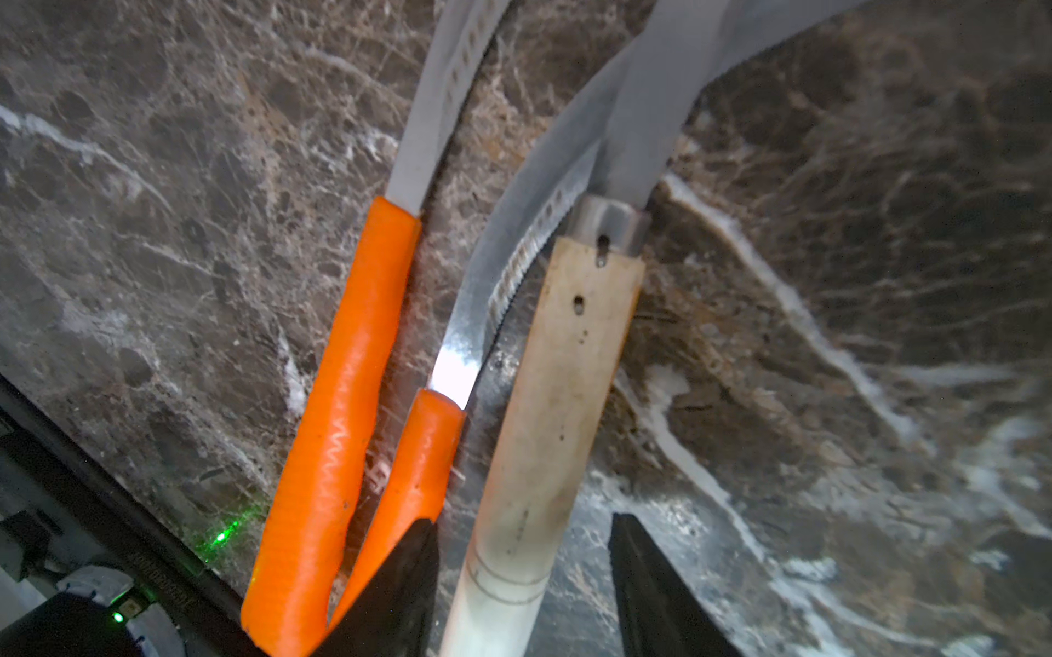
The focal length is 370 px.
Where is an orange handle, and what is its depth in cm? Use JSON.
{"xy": [315, 500], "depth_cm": 11.2}
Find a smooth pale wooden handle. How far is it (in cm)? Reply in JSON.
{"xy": [586, 306], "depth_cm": 7.4}
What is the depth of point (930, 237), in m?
0.075
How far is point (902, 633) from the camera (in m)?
0.095
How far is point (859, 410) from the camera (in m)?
0.086
